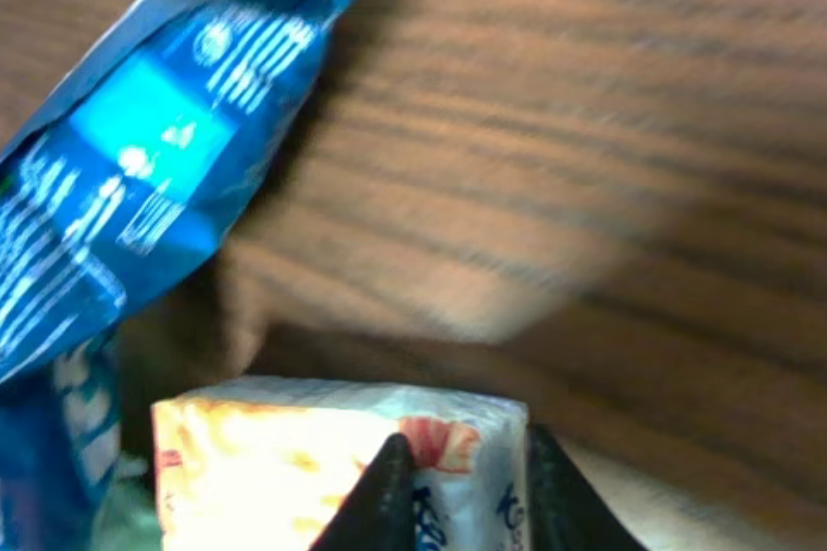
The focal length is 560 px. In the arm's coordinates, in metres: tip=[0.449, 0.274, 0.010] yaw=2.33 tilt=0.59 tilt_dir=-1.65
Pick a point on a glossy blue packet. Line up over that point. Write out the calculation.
Glossy blue packet: at (100, 209)
Spot straight below the gripper: (452, 478)
Offset right in the image: about -0.056 m
Offset up in the image: about 0.045 m
Image right, in the arm's axes = (cos(yaw), sin(yaw)) = (cos(2.33), sin(2.33)) = (-0.688, 0.725)
Image up, in the arm's axes = (-sin(yaw), cos(yaw)) = (-0.725, -0.688)
Move = offset right * image right + offset up * image up = -0.056 * (-0.688, 0.725) + 0.045 * (-0.725, -0.688) = (0.006, -0.072) m
Goal = tip + move = (0.449, 0.274) + (0.006, -0.072) = (0.455, 0.202) m
Length of the move = sqrt(0.006^2 + (-0.072)^2) = 0.072 m
Lined up before moving (within 0.02 m)? 0.072 >= 0.02, so no
